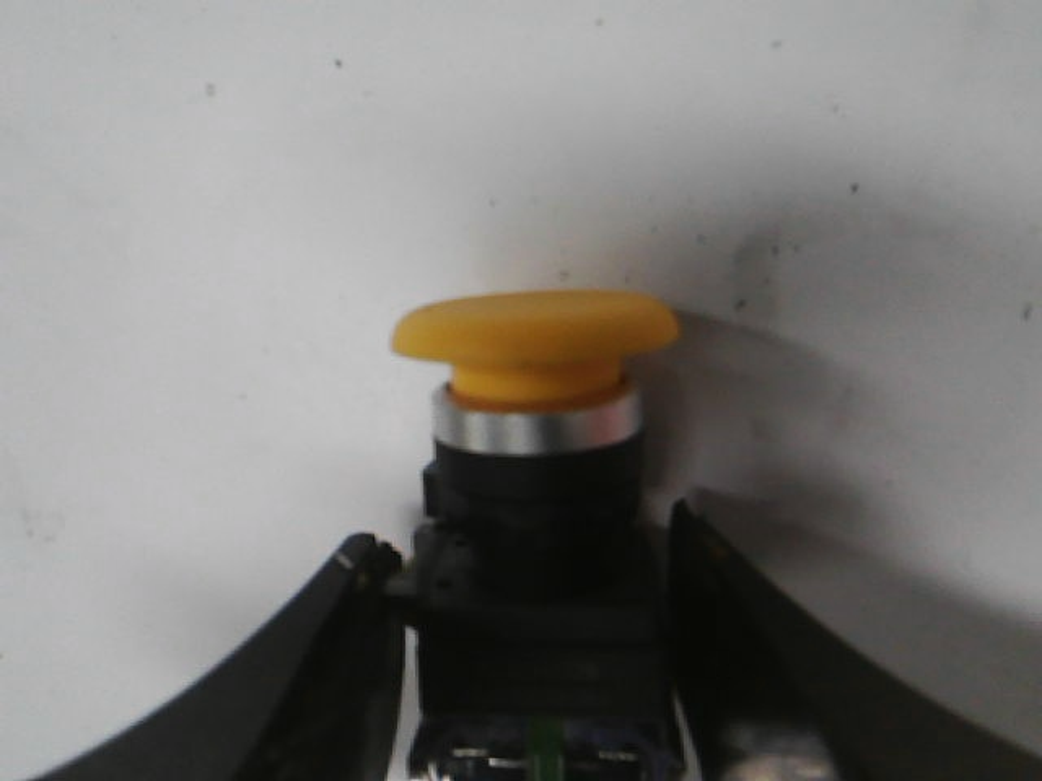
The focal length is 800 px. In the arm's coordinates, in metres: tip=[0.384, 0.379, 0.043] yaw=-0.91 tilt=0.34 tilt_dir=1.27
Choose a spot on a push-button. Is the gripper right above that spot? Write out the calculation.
Push-button: pixel (534, 472)
Going straight down, the gripper lands at: (536, 591)
Offset right in the picture ≈ 0.003 m
Offset up in the picture ≈ 0.020 m
Picture right, in the arm's axes = (cos(yaw), sin(yaw)) = (cos(-0.91), sin(-0.91)) = (0.614, -0.790)
Picture up, in the arm's axes = (-sin(yaw), cos(yaw)) = (0.790, 0.614)
Move = offset right × picture right + offset up × picture up = 0.003 × (0.614, -0.790) + 0.020 × (0.790, 0.614) = (0.018, 0.010) m
Goal = tip + move = (0.384, 0.379) + (0.018, 0.010) = (0.402, 0.389) m
Distance to move = √(0.018² + 0.010²) = 0.021 m
Lined up (within 0.02 m)? 0.021 ≥ 0.02, so no
